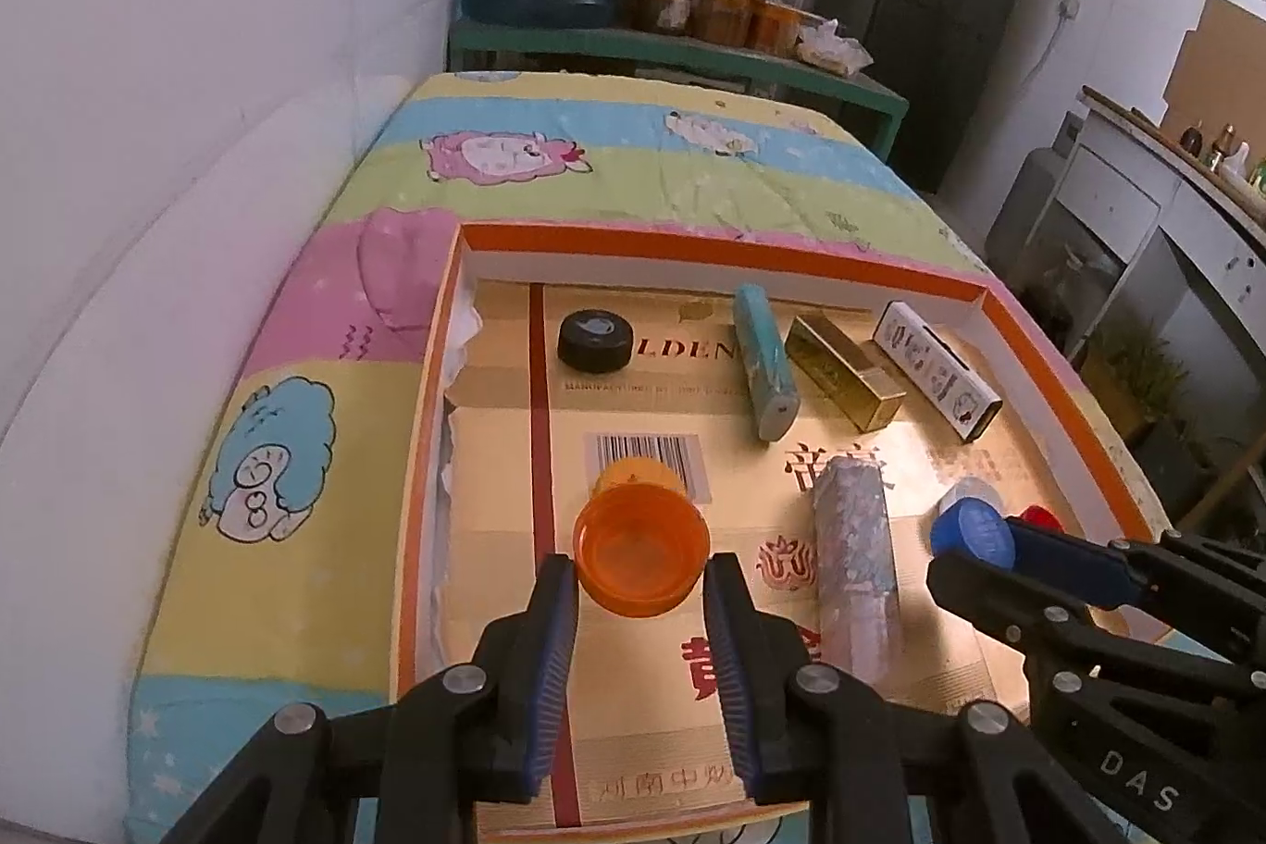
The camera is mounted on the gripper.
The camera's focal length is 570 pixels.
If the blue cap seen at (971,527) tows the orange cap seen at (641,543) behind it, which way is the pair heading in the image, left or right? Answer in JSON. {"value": "right"}
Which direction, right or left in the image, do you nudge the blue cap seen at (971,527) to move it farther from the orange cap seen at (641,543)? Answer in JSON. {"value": "right"}
